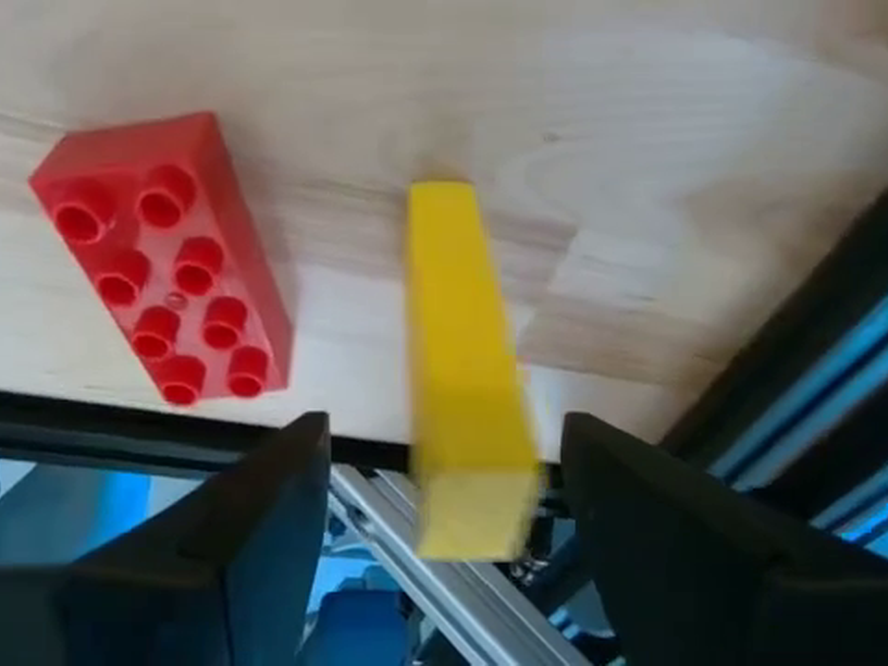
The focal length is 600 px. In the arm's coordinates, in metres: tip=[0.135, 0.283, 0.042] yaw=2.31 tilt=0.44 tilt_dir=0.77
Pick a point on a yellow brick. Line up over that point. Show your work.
Yellow brick: pixel (457, 367)
Spot straight below the gripper: (451, 432)
Offset right in the picture ≈ -0.001 m
Offset up in the picture ≈ 0.021 m
Picture right, in the arm's axes = (cos(yaw), sin(yaw)) = (cos(2.31), sin(2.31)) = (-0.674, 0.739)
Picture up, in the arm's axes = (-sin(yaw), cos(yaw)) = (-0.739, -0.674)
Move = offset right * picture right + offset up * picture up = -0.001 * (-0.674, 0.739) + 0.021 * (-0.739, -0.674) = (-0.015, -0.015) m
Target = tip + move = (0.135, 0.283) + (-0.015, -0.015) = (0.120, 0.268) m
Distance to move = sqrt((-0.015)^2 + (-0.015)^2) = 0.021 m
Lined up before the move (within 0.02 m)? 0.021 >= 0.02, so no
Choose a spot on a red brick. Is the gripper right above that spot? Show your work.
Red brick: pixel (167, 258)
Spot straight below the gripper: (451, 432)
Offset right in the picture ≈ -0.056 m
Offset up in the picture ≈ 0.016 m
Picture right, in the arm's axes = (cos(yaw), sin(yaw)) = (cos(2.31), sin(2.31)) = (-0.674, 0.739)
Picture up, in the arm's axes = (-sin(yaw), cos(yaw)) = (-0.739, -0.674)
Move = offset right * picture right + offset up * picture up = -0.056 * (-0.674, 0.739) + 0.016 * (-0.739, -0.674) = (0.026, -0.052) m
Target = tip + move = (0.135, 0.283) + (0.026, -0.052) = (0.161, 0.231) m
Distance to move = sqrt(0.026^2 + (-0.052)^2) = 0.058 m
Lined up (within 0.02 m)? 0.058 >= 0.02, so no
